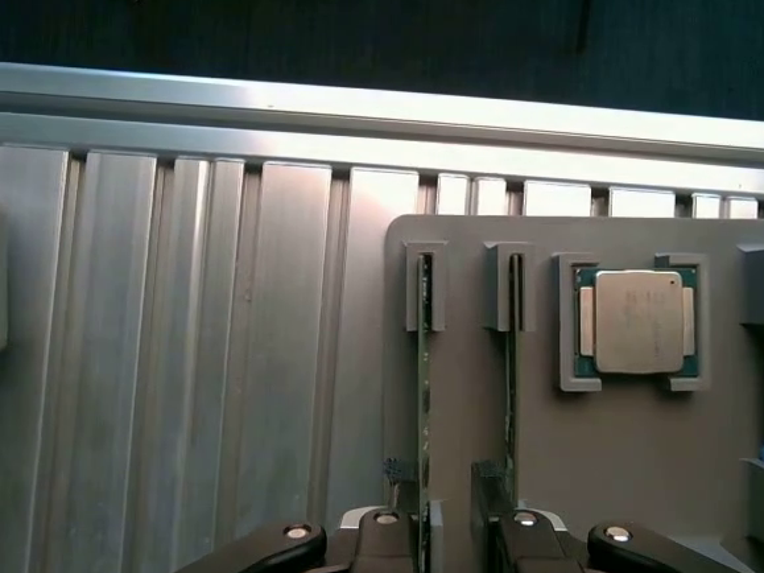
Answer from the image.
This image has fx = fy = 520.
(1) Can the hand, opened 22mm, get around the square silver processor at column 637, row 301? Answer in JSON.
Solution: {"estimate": false}
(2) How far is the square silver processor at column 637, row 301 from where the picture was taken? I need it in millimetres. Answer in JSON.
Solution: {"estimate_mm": 216}
